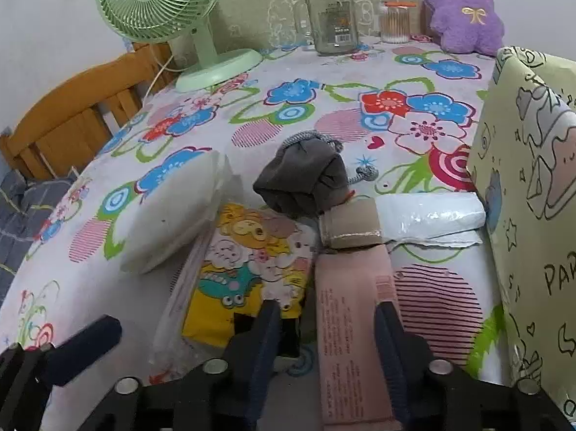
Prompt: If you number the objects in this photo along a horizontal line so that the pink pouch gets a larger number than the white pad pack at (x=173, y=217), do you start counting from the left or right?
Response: left

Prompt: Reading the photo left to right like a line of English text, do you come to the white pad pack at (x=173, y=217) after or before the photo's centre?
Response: before

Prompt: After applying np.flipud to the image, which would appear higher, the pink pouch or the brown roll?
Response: the pink pouch

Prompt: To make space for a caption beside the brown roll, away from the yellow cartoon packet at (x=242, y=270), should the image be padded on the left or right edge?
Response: right

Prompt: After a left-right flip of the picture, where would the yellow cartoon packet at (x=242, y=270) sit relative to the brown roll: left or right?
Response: right

